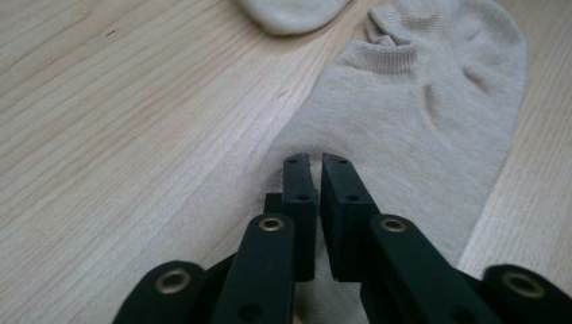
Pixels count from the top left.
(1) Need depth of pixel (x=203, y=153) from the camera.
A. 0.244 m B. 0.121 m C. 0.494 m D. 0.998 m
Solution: B.
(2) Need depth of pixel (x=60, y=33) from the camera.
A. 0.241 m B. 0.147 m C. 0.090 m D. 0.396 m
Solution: B.
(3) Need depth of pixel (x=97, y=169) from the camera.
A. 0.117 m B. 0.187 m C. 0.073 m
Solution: A.
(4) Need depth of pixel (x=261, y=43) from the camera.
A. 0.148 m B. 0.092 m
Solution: A.
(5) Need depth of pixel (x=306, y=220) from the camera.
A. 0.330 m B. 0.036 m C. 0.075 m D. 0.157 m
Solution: C.
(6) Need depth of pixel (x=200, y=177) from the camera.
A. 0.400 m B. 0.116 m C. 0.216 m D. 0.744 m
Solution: B.
